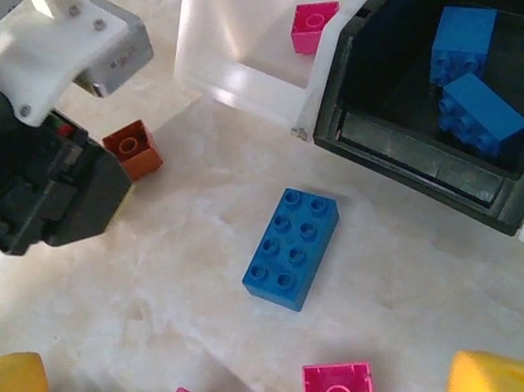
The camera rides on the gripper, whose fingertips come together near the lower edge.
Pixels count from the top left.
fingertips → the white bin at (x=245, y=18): 13.0 inches.
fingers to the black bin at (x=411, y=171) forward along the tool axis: 6.9 inches.
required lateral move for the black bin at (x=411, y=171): Right.
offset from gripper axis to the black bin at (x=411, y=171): Right 3.5 inches / down 1.4 inches.
